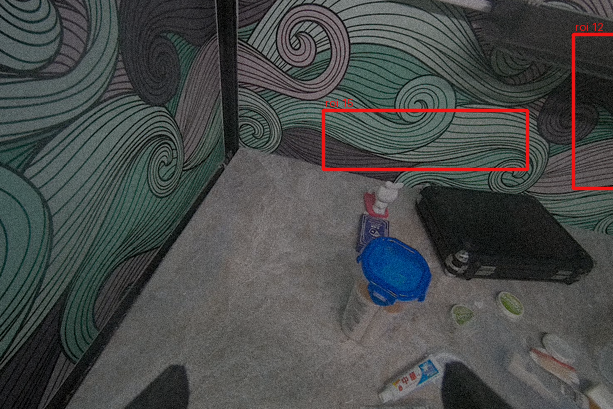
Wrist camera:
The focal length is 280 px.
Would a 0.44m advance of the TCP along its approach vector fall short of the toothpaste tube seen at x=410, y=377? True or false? false
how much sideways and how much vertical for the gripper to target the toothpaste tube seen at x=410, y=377 0.132m to the right, then 0.273m down
